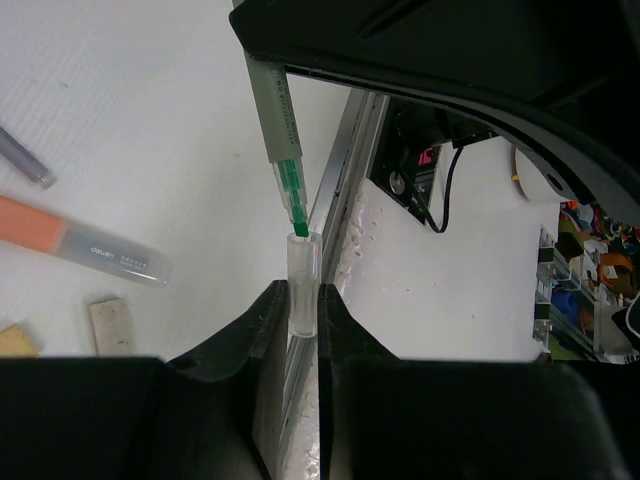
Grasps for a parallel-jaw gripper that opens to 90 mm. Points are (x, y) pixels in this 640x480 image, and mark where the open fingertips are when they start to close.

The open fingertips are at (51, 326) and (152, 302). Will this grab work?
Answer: Yes

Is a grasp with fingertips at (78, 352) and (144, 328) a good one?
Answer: Yes

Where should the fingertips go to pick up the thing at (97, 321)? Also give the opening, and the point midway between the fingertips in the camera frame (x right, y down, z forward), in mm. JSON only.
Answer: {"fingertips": [[71, 341], [142, 315]], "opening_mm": 45, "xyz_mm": [-137, 54, 257]}

